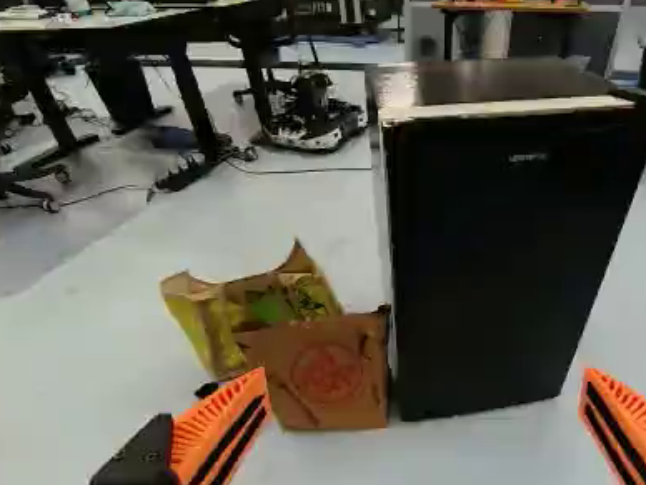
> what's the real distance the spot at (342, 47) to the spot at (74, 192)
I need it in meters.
Looks like 3.95 meters.
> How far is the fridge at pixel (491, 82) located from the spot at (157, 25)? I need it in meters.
Estimated: 1.80 meters.
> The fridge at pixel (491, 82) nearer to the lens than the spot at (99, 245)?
Yes.
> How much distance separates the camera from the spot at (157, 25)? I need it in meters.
Approximately 2.08 meters.
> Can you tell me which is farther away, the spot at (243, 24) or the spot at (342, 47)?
The spot at (342, 47) is further.
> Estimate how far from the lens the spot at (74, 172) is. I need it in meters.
2.79 meters.
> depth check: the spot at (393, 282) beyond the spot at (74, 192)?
No.
